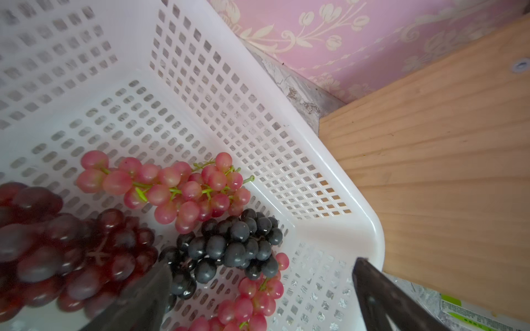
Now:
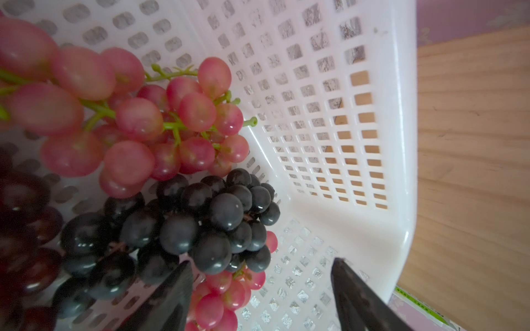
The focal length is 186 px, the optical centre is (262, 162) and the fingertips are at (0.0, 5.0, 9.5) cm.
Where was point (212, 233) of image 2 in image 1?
[232, 243]
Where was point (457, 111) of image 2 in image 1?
[381, 136]
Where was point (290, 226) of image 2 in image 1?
[299, 248]
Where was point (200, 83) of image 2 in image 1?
[216, 166]
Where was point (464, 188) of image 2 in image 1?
[401, 184]
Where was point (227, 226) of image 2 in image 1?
[240, 238]
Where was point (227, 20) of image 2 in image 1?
[225, 133]
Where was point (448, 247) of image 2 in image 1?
[405, 229]
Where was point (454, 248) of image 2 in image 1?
[409, 229]
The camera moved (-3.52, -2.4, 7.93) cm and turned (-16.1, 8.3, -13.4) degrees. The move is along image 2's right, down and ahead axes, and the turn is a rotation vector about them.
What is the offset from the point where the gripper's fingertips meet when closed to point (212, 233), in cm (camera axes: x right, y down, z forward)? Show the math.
Same point in image 1: (232, 243)
Lens distortion: small, but non-square pixels can throw off triangulation
Estimated depth ~ 9.8 cm
Right of the camera ~ -2.7 cm
Down from the camera ~ 3.5 cm
Offset = (right, down, depth) - fingertips = (-2.7, 3.5, 9.8) - (0.0, 5.0, 9.5) = (-2.7, -1.5, 0.3) cm
Is that point where the fingertips would close? maybe
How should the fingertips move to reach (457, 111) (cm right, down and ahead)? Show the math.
Same point in image 1: (381, 136)
Lens distortion: small
With the camera's turn undone = (381, 136) rotated by (16.1, -8.3, 13.4) degrees = (360, 110)
Shift in x = 360 - 457 = -97 px
Pixels from centre = 360 - 262 = 98 px
Depth = (focal length * move right - pixels from centre * move ahead) / shift = (186 * (-3.52) - 98 * 7.93) / (-97) = (-654.72 - 777.14) / (-97) = -1431.86 / (-97) = 14.8 cm
Right of the camera ~ 15.5 cm
Down from the camera ~ -3.8 cm
Offset = (right, down, depth) - fingertips = (15.5, -3.8, 14.8) - (0.0, 5.0, 9.5) = (15.5, -8.8, 5.3) cm
Is that point where the fingertips would close? no
